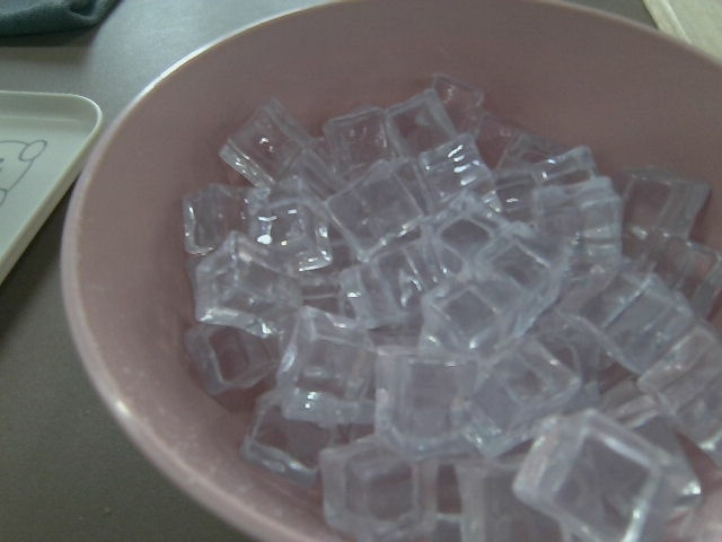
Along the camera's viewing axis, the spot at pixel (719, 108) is 7 inches out.
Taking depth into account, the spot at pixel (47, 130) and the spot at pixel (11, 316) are 5 inches apart.
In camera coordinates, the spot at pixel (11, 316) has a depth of 9 inches.
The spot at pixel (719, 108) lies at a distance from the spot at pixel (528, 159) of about 3 inches.
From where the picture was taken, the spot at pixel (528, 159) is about 9 inches away.
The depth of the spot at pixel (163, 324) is 7 inches.
